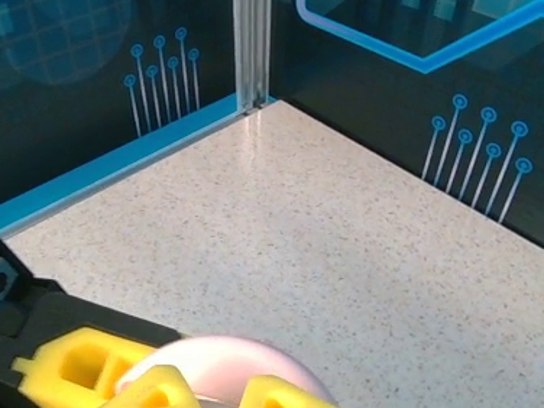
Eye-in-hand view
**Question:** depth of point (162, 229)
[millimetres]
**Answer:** About 683 millimetres.

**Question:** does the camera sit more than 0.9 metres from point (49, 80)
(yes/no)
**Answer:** No.

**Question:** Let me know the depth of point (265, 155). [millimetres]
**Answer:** About 797 millimetres.

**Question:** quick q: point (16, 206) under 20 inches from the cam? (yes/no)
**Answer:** No.

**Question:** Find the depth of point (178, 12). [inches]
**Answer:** About 30.3 inches.

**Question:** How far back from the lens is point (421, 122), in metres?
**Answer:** About 0.733 metres.

